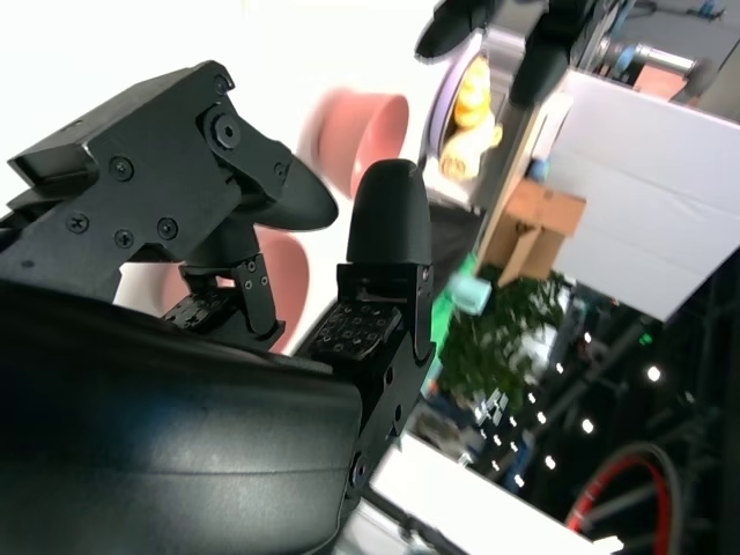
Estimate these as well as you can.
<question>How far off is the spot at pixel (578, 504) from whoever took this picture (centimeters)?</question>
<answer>497.9 cm</answer>
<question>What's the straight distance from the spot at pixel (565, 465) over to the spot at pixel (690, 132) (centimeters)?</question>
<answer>480.4 cm</answer>
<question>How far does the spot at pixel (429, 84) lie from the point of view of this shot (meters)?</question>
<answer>0.661 m</answer>
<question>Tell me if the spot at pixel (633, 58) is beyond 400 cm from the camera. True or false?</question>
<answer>False</answer>
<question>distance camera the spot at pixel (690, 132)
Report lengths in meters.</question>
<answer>1.793 m</answer>
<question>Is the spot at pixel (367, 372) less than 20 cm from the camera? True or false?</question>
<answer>True</answer>
